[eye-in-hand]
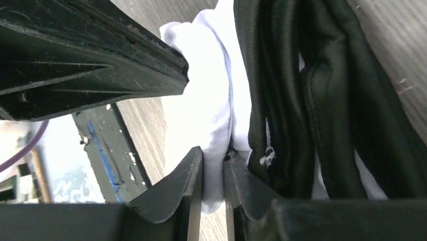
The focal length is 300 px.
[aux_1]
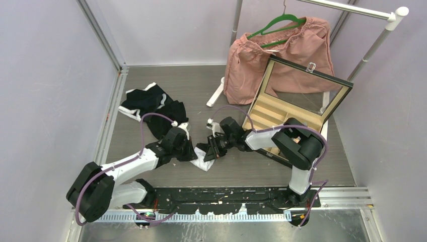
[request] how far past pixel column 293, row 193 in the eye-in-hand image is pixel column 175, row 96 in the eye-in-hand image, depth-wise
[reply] 4.1 cm
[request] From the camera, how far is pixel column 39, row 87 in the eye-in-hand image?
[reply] 13.5 cm
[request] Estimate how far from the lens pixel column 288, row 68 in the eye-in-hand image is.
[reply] 10.6 cm
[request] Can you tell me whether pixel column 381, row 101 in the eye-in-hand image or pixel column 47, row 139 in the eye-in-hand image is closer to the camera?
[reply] Pixel column 381, row 101 in the eye-in-hand image
